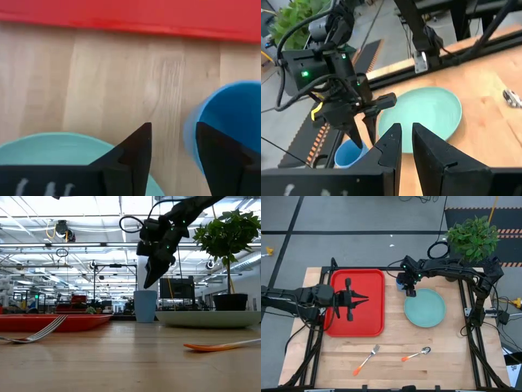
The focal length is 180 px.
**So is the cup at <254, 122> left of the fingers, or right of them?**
right

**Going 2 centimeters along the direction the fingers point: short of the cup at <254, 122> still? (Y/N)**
Y

